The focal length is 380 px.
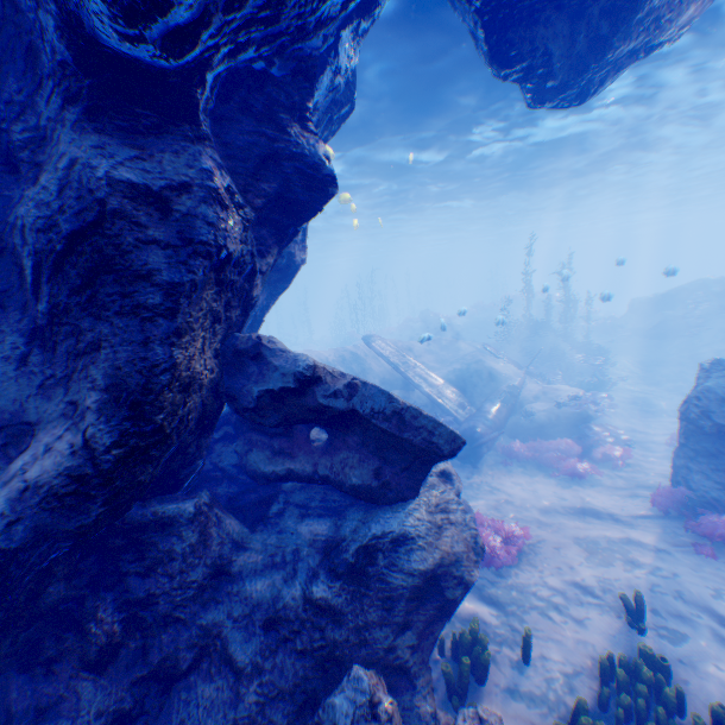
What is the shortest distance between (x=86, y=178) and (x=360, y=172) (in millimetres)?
20833

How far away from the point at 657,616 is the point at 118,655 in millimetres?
8372

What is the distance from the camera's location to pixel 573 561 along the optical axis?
27.1 feet

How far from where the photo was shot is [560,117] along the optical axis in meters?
16.8

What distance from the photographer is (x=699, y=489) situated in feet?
30.7

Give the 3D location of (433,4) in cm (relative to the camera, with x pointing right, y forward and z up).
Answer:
(171, 926, 874)

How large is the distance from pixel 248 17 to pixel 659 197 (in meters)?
50.3

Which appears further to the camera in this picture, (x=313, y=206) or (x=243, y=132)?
(x=313, y=206)

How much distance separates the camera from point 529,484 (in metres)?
12.7

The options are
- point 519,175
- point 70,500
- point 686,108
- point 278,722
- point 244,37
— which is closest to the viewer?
point 70,500

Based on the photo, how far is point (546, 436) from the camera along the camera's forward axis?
16.2 metres

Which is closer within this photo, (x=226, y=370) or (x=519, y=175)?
(x=226, y=370)

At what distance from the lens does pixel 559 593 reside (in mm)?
7453

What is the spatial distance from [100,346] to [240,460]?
9.38 feet

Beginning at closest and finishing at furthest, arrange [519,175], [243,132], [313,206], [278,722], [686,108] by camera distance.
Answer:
[278,722]
[243,132]
[313,206]
[686,108]
[519,175]

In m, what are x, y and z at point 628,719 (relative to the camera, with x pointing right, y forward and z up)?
(3.63, 5.26, -4.89)

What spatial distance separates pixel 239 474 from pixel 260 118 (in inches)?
206

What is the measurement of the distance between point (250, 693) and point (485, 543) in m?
5.80

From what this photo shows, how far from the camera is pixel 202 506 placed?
4716 mm

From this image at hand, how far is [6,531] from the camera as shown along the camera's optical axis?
3.13m

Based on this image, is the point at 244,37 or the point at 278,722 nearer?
the point at 244,37

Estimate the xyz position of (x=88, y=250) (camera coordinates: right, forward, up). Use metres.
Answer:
(-2.49, 3.42, 1.02)

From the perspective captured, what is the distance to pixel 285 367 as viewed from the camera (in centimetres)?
478
